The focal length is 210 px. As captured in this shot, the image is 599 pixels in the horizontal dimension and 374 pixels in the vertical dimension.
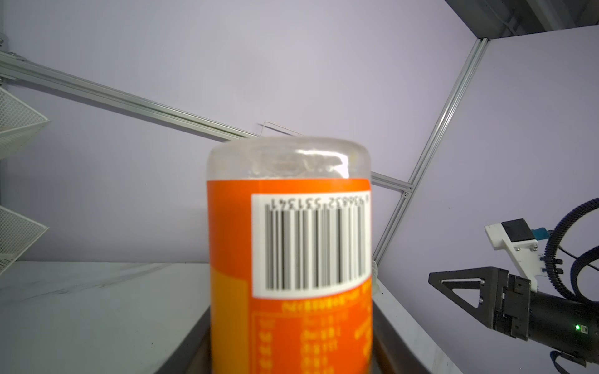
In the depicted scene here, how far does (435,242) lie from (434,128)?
1.368ft

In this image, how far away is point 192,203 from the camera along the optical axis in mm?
594

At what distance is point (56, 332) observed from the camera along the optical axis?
37.8cm

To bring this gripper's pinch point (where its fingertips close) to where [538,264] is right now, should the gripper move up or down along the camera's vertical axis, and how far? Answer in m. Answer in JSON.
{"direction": "down", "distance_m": 0.048}

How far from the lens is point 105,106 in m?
0.448

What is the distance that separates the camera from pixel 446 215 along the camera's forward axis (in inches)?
30.95

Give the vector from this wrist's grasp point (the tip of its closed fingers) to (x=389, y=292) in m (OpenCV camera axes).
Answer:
(0.380, 0.358, 0.752)

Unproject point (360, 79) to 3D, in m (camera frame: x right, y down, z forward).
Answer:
(0.199, -0.296, 0.636)

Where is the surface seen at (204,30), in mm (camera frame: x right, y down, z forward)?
(-197, -314, 459)

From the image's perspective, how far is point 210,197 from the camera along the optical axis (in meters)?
0.063

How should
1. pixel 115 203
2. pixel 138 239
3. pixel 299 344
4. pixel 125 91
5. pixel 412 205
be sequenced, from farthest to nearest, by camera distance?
1. pixel 412 205
2. pixel 138 239
3. pixel 115 203
4. pixel 125 91
5. pixel 299 344

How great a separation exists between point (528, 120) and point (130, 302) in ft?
3.811

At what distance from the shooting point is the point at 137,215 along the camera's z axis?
55.1 cm

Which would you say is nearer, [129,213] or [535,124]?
[129,213]

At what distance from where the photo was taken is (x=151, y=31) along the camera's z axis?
43.0cm

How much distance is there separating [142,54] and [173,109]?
0.111m

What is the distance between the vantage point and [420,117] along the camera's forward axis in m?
0.785

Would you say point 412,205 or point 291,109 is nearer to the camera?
point 291,109

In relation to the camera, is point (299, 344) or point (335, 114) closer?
point (299, 344)

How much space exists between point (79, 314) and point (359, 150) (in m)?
0.621

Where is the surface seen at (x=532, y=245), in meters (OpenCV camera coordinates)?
(0.318, 0.076, 0.281)

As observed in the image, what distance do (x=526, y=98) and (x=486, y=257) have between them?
1.549 ft

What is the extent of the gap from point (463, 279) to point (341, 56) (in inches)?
21.86

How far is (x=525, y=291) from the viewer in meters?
0.247

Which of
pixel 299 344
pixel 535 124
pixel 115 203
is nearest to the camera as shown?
pixel 299 344

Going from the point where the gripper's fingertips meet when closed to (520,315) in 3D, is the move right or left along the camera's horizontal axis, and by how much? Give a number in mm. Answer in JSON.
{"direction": "right", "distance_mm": 261}

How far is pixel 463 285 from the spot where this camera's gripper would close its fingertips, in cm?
31.2
